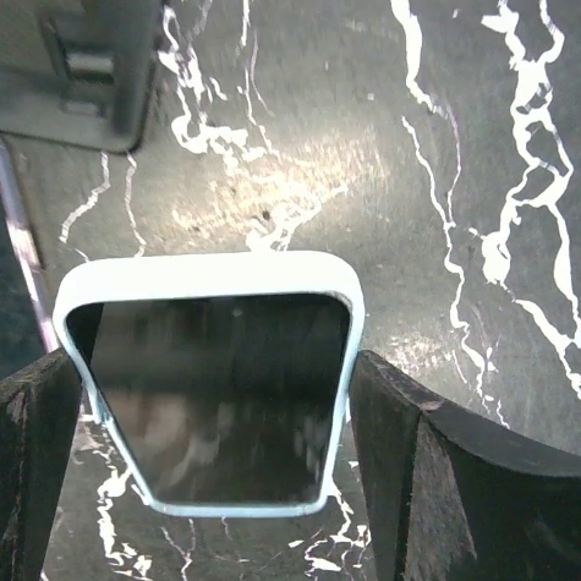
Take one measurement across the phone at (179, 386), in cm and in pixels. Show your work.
True span ≈ 6.9 cm
Endpoints: (88, 389), (348, 383)
Span in the image = √((348 - 88)² + (389 - 383)²) = 260 px
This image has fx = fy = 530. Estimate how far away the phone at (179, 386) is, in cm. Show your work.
Distance from the camera = focal length · true span / span in the image = 530 · 6.9 / 260 = 14.1 cm
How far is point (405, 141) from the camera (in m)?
0.22
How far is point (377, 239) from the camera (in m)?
0.22
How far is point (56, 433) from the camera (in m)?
0.12
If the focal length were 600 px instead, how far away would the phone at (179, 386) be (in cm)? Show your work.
Distance from the camera = focal length · true span / span in the image = 600 · 6.9 / 260 = 15.9 cm
